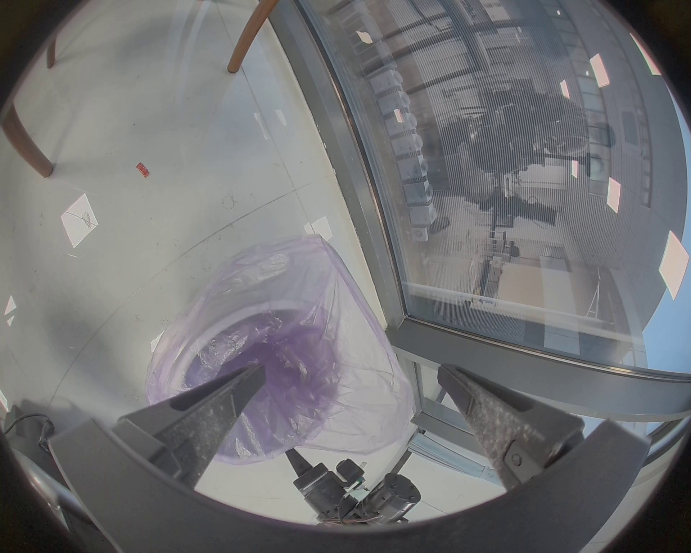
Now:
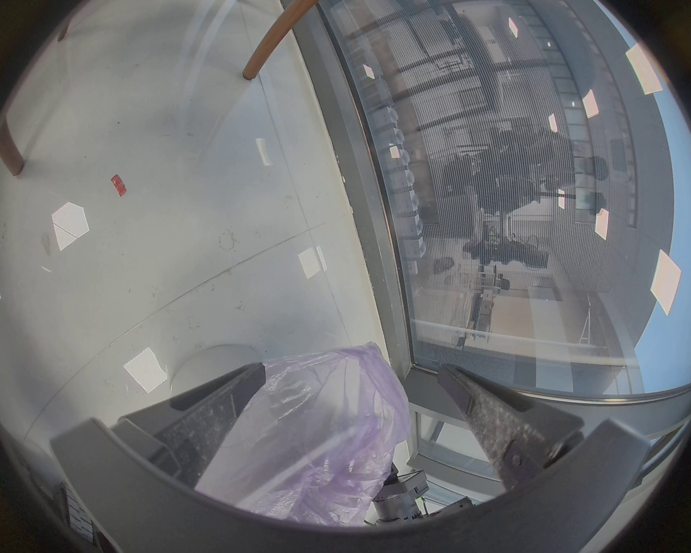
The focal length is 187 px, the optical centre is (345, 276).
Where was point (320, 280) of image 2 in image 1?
[307, 230]
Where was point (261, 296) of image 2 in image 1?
[258, 243]
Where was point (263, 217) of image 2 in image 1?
[255, 182]
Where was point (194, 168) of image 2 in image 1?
[198, 150]
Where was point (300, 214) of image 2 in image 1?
[286, 177]
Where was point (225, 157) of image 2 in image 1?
[222, 139]
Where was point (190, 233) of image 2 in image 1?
[201, 198]
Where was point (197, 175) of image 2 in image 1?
[202, 155]
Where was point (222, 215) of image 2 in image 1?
[223, 183]
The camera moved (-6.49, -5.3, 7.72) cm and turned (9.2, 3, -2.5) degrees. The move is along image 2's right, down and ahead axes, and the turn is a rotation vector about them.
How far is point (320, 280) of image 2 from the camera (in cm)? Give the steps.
Match in image 1: (307, 230)
Lens distortion: small
With the camera's turn undone = (307, 230) rotated by (-9.2, -3, 2.5) degrees = (299, 259)
Parallax in x = 299 - 320 = -21 px
Pixels from centre = 299 - 345 = -46 px
Depth = (focal length * move right - pixels from centre * move ahead) / parallax = (187 * (-6.49) - (-46) * 7.72) / (-21) = (-1213.63 - (-355.12)) / (-21) = -858.51 / (-21) = 40.9 cm
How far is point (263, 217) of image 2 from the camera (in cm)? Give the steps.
Match in image 1: (255, 182)
Lens distortion: too large to triangulate
Depth ~ 29.5 cm
